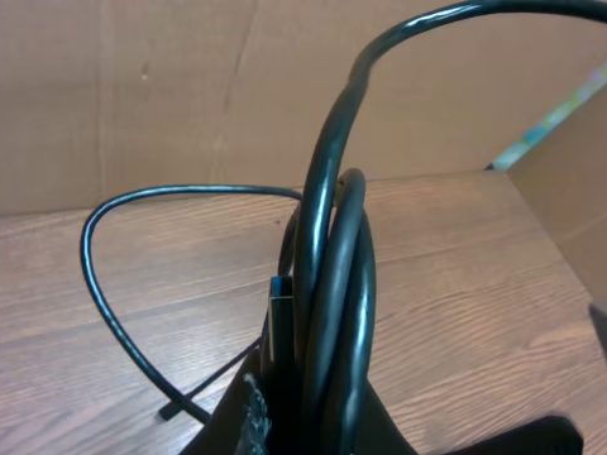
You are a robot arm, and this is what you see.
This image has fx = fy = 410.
Between the point at column 315, row 185 and the point at column 168, row 214, the one closer to the camera is the point at column 315, row 185.
The point at column 161, row 402 has a depth from the camera of 18.7 in.
Going straight from the point at column 315, row 185 to the point at column 404, row 205 covers 29.3 in.
